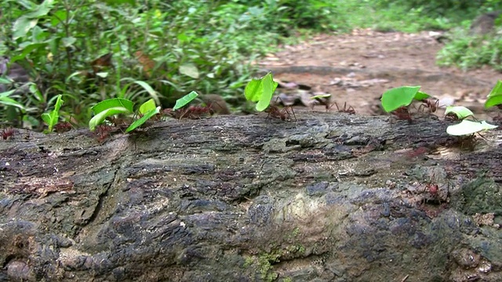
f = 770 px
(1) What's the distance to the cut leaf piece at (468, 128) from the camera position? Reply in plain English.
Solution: The cut leaf piece at (468, 128) has a depth from the camera of 0.243 m.
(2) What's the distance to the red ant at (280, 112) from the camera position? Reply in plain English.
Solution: The red ant at (280, 112) has a depth from the camera of 0.277 m.
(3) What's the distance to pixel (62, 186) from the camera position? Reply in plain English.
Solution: Pixel (62, 186) has a depth from the camera of 0.248 m.
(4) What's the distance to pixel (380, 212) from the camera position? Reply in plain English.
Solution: Pixel (380, 212) has a depth from the camera of 0.231 m.
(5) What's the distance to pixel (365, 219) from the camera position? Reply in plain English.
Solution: Pixel (365, 219) has a depth from the camera of 0.231 m.
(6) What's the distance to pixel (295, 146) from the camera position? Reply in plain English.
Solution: Pixel (295, 146) has a depth from the camera of 0.258 m.
